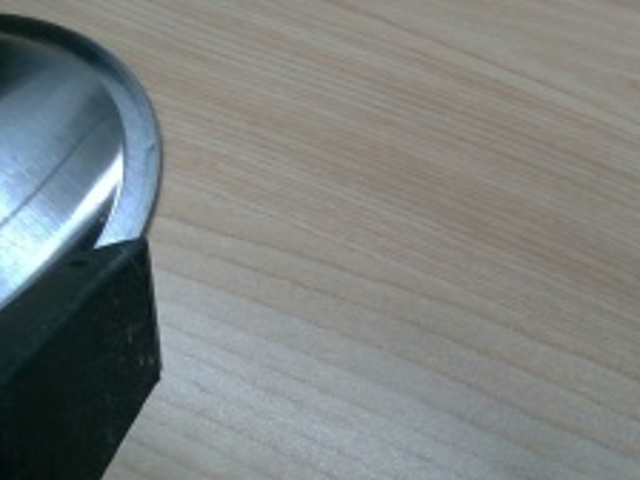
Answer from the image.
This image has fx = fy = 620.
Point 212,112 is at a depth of 7.4 in.
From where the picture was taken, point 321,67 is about 7.8 in away.
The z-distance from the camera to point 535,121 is 7.1 in.
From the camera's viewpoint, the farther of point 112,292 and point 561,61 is point 561,61.
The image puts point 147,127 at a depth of 7.2 in.
